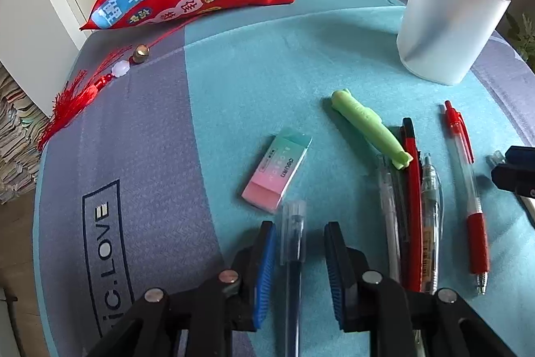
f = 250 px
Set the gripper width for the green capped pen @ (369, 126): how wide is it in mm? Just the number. 16
